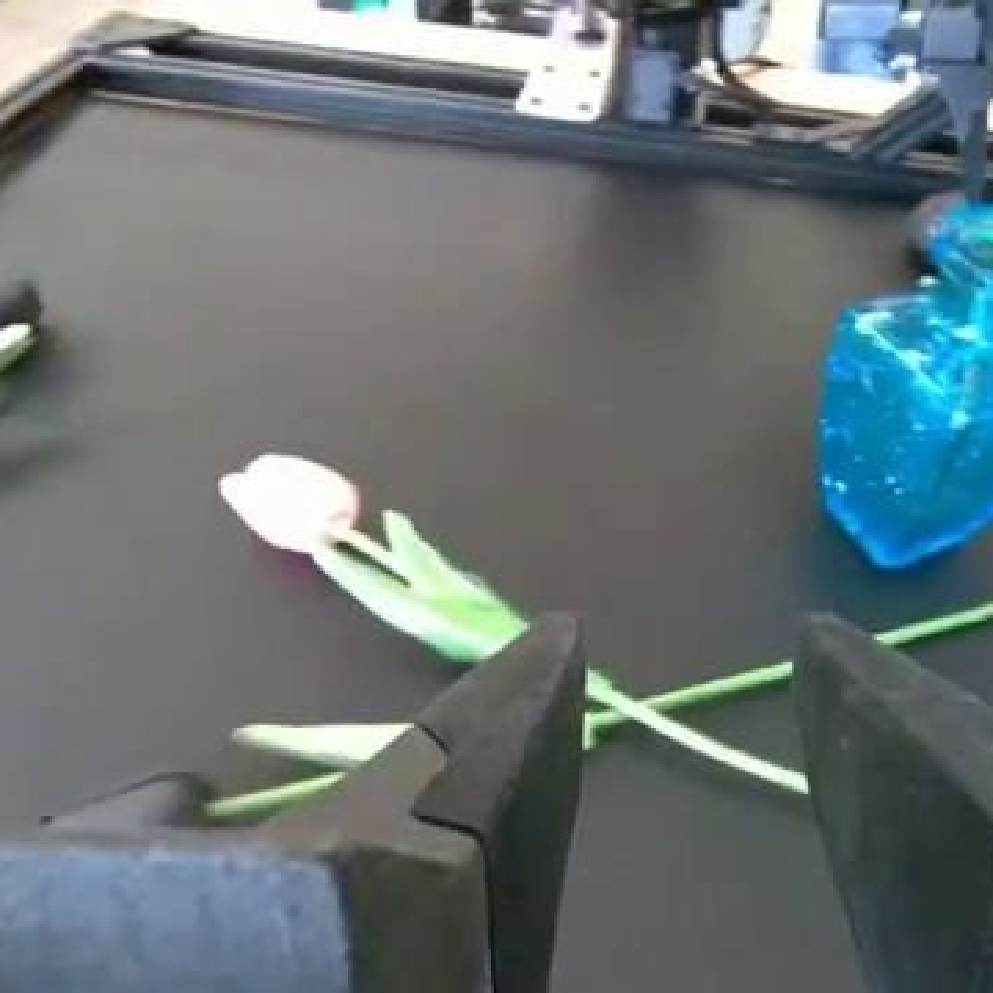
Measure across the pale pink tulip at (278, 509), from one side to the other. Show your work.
Physical span ≈ 3.3 cm
Opposite edges: (255, 533), (321, 467)
Span in pixels = sqrt((321 - 255)^2 + (533 - 467)^2) = 93 px
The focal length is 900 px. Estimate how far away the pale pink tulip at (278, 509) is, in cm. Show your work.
Depth = focal length * physical span / span in pixels = 900 * 3.3 / 93 = 31.9 cm
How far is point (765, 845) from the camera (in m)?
0.27
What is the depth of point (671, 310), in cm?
45.2
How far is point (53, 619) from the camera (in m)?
0.30
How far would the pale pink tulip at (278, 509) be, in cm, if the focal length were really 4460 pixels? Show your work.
Depth = focal length * physical span / span in pixels = 4460 * 3.3 / 93 = 158.3 cm
